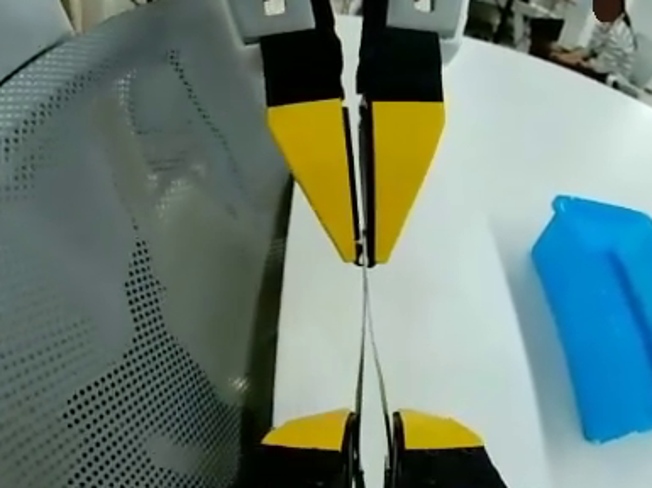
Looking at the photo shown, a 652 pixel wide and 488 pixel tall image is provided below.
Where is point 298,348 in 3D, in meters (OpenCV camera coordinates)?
(-0.015, 0.056, 0.189)

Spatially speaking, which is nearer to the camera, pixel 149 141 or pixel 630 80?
pixel 149 141

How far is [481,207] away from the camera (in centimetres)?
27.3

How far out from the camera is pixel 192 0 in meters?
0.18

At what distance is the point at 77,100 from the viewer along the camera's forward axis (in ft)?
0.43

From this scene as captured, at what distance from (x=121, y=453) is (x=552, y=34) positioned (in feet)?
9.51

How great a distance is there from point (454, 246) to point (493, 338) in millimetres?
74

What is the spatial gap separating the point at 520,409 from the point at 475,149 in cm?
25.2

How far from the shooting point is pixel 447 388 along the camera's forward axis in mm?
177

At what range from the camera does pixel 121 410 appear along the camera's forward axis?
0.450ft

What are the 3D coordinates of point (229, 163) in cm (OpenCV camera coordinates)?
(-6.8, -5.5, 23.8)

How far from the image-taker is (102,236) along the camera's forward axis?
156 mm

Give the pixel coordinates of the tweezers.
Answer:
(363, 371)

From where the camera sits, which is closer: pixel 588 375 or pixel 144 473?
pixel 144 473

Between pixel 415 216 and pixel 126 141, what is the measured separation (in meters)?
0.20

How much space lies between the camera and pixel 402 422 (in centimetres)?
9.2

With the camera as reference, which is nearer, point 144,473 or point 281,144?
point 281,144

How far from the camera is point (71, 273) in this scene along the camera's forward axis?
0.14 metres
